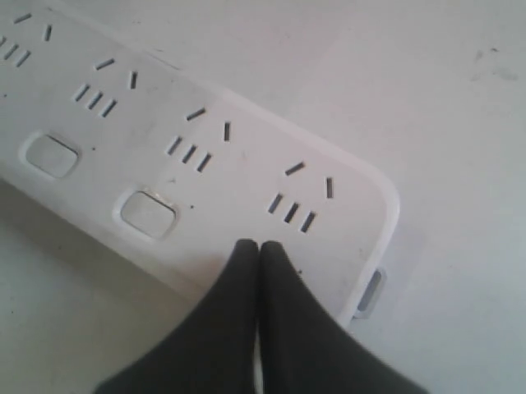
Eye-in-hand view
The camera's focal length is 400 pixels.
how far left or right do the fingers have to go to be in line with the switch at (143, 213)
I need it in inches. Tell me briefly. Probably 1.4 inches to the left.
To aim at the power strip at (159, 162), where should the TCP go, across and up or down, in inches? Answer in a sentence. The offset is 1.2 inches to the left and 1.3 inches up.
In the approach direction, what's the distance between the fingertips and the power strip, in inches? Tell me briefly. Approx. 0.8 inches.
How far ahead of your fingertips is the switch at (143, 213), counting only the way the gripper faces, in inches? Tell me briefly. 0.5 inches in the pointing direction.
